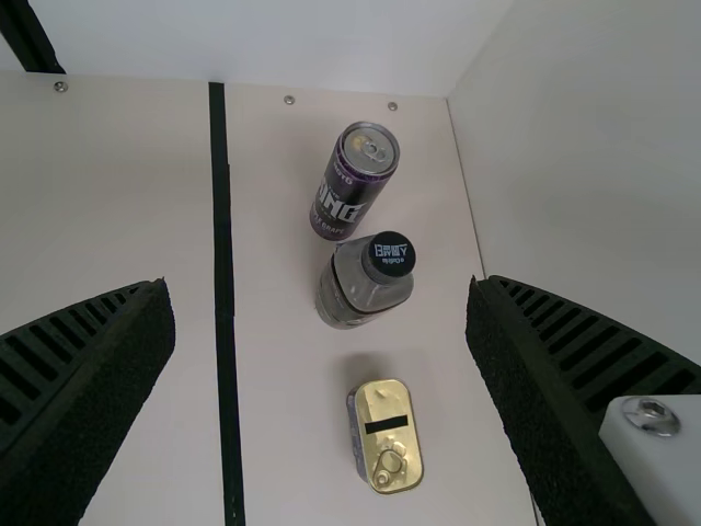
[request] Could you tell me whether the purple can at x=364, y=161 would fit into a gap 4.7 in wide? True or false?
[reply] true
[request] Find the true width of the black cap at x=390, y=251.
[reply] 1.5 in
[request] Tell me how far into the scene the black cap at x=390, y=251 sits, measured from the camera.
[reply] 13.0 in
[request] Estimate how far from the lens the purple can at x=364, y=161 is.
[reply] 14.5 in
